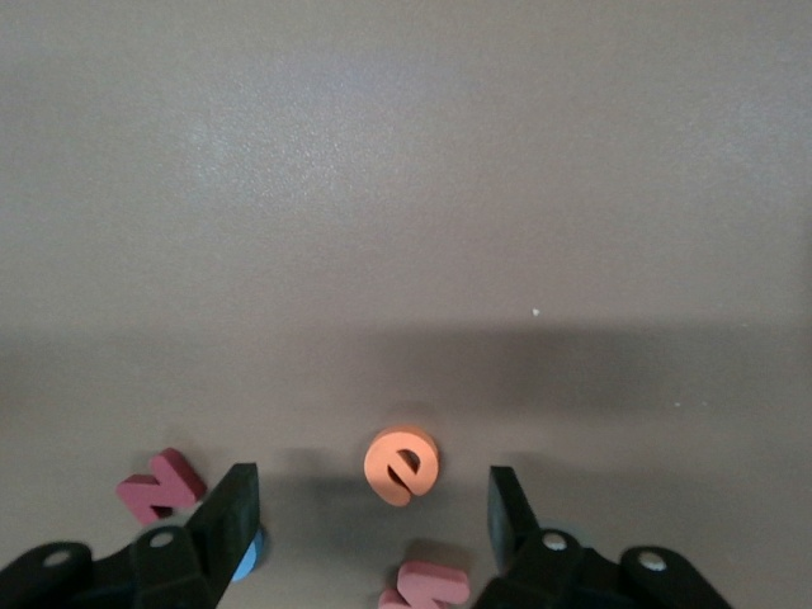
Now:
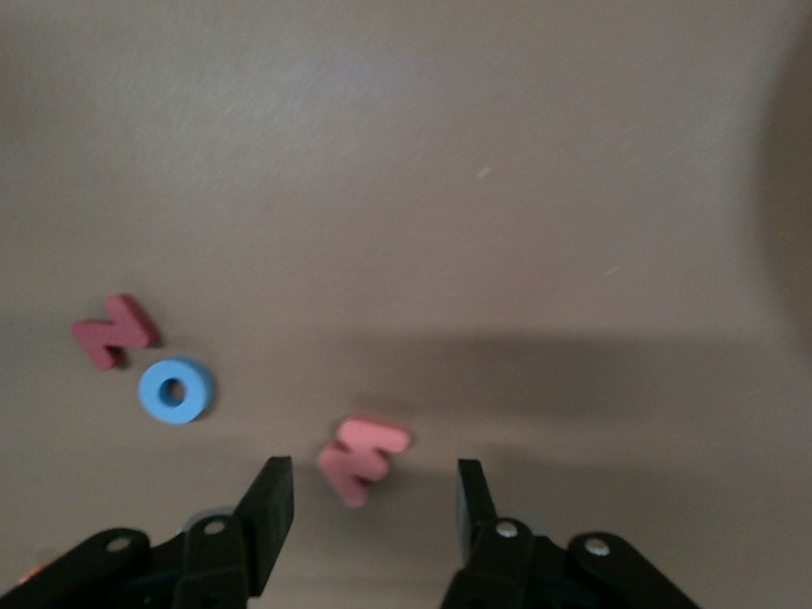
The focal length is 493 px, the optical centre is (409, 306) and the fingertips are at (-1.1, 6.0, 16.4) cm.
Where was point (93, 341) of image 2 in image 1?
[139, 502]
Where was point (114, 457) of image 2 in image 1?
out of view
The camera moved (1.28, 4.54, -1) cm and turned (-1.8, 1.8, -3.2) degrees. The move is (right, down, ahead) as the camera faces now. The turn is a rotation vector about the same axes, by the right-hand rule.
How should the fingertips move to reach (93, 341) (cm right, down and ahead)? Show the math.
Match in image 1: (139, 502)
Lens distortion: small
Corrected for the turn = (139, 502) rotated by (1.8, -1.8, 3.2) degrees = (112, 472)
Disparity in y = 472 − 341 = 131 px
Pixels from centre = 472 − 306 = 166 px
Depth = (focal length × move down − pixels from centre × move ahead) ÷ disparity = (493 × 4.54 − 166 × (-1)) ÷ 131 = (2238.22 − (-166)) ÷ 131 = 2404.22 ÷ 131 = 18.4 cm
Right of the camera = (x − centre x) × depth ÷ focal length = (93 − 409) × 18.4 ÷ 493 = -11.8 cm
Down from the camera = (y − centre y) × depth ÷ focal length = (341 − 306) × 18.4 ÷ 493 = 1.3 cm
Offset = (right, down, depth) − fingertips = (-11.8, 1.3, 18.4) − (-1.1, 6.0, 16.4) = (-10.7, -4.7, 2.0) cm
Would closing now pinch that exact spot? no
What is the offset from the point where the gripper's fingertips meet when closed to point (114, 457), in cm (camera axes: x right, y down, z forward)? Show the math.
Match in image 1: out of view, so can't triangulate
Estimated depth ≈ 19.6 cm
Right of the camera ≈ -11.9 cm
Down from the camera ≈ 6.1 cm
Offset = (right, down, depth) − fingertips = (-11.9, 6.1, 19.6) − (-1.1, 6.0, 16.4) = (-10.8, 0.1, 3.2) cm
Would closing now pinch that exact spot? no
